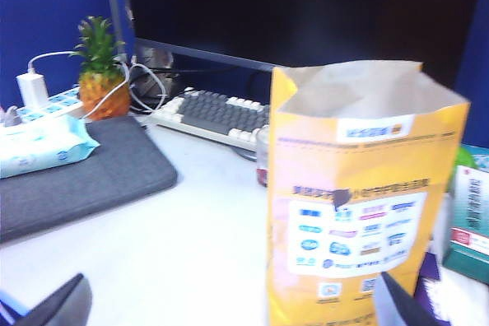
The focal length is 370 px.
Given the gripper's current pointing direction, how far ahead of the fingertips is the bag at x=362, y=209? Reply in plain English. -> The axial distance from the jaws to the bag at x=362, y=209 is 6.8 in.
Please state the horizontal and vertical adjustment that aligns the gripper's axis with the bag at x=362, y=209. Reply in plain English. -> The sideways and vertical offset from the gripper's axis to the bag at x=362, y=209 is 3.3 in to the right and 5.3 in down.
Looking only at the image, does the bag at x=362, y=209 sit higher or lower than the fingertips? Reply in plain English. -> The bag at x=362, y=209 is higher in the image.
